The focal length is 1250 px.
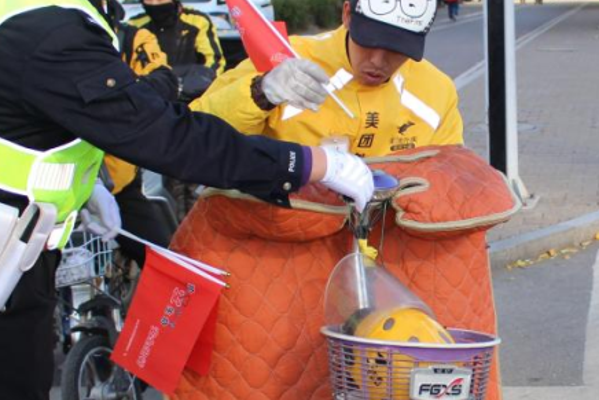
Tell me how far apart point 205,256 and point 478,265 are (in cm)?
74

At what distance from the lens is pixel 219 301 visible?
332cm

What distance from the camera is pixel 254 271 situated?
3313mm

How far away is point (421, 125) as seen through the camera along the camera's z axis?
3.50 m

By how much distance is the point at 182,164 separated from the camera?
9.43ft

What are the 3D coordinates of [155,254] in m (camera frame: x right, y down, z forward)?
(-0.36, 0.14, 3.24)

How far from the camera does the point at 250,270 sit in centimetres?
332

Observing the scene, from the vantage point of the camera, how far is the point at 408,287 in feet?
10.6

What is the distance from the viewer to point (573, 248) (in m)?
8.15

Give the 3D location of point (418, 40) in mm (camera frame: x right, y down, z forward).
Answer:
(308, -413, 3250)

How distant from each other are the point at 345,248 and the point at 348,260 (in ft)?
0.81

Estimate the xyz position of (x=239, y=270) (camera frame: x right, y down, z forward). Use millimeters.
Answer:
(-153, 184, 3317)

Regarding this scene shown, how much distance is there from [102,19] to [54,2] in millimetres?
151

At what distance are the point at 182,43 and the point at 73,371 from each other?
2773 millimetres

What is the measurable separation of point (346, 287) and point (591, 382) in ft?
8.77

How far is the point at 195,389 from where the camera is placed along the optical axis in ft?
11.2

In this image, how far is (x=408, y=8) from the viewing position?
3197mm

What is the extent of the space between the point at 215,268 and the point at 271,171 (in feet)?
1.51
